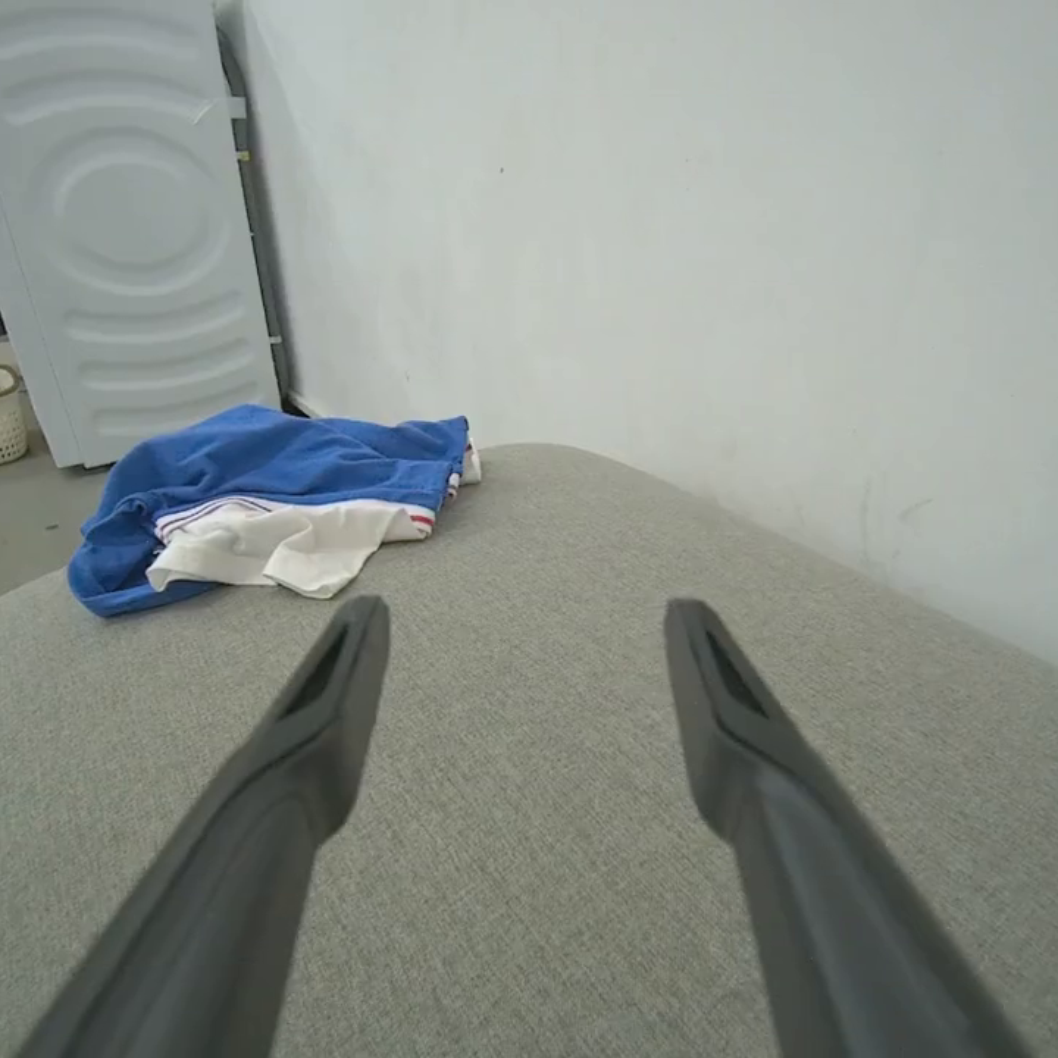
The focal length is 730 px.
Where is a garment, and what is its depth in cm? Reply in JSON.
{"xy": [256, 497], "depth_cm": 45.6}
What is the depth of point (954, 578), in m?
0.513
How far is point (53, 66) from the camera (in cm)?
119.0
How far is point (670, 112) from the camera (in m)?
0.603
